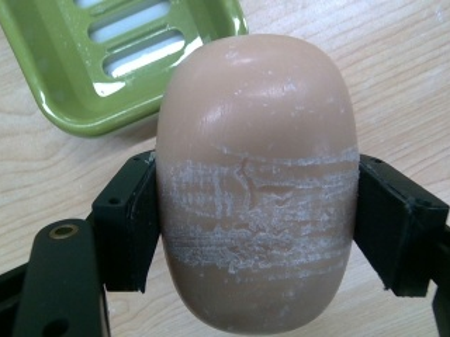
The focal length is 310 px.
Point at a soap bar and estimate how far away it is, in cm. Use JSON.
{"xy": [258, 152], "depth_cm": 7.0}
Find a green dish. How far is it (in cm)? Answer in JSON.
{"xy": [96, 73], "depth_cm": 15.3}
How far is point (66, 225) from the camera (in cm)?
7.0
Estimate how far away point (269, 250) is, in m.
0.074
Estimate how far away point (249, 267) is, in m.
0.075
